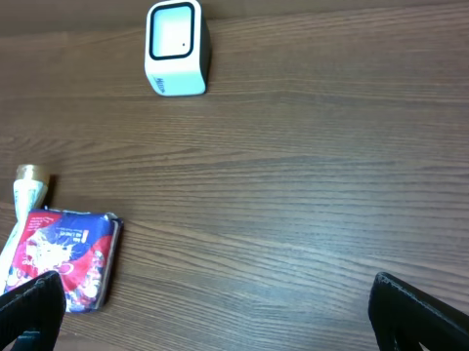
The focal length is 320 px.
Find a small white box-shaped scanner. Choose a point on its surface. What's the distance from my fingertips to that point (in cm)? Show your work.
Where the fingertips would meet: at (214, 290), depth ≈ 9.5 cm
Small white box-shaped scanner: at (177, 54), depth ≈ 46.6 cm
Forward = object depth − fingertip depth = 46.6 − 9.5 = 37.1 cm
Right of the fingertips ≈ -5.5 cm
Down from the fingertips ≈ -21.2 cm
Straight-line distance = √(forward² + right² + down²) = √(37.1² + (-5.5)² + (-21.2)²) = 43.1 cm
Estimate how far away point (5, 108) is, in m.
0.631
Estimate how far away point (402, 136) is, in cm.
39.9
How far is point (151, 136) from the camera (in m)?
0.505
